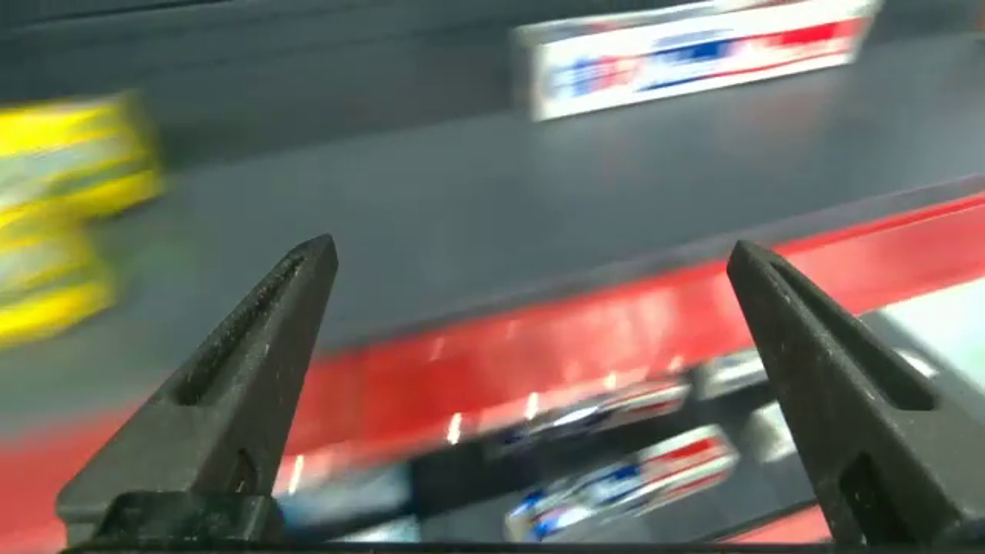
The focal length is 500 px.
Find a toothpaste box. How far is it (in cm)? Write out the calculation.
Pixel: (674, 468)
Endpoints: (611, 465), (630, 516)
Apparent span = √((630 − 611)² + (516 − 465)²) = 54 px
Actual span ≈ 5.9 cm
Distance = focal length × actual span ÷ apparent span = 500 × 5.9 ÷ 54 = 54.6 cm
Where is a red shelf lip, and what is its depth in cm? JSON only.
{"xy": [456, 376], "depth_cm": 16.9}
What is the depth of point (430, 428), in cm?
16.9
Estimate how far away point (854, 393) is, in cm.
8.0
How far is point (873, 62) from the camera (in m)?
0.291
